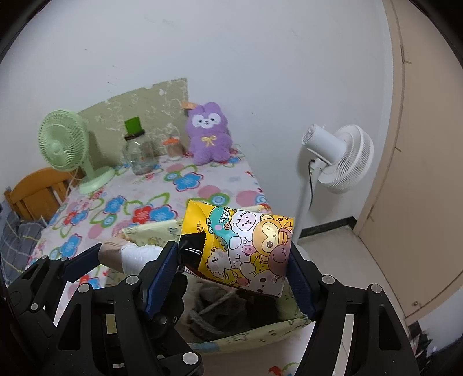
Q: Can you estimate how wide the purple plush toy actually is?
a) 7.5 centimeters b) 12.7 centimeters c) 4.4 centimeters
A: b)
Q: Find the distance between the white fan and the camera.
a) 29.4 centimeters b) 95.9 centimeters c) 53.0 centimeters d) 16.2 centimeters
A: c)
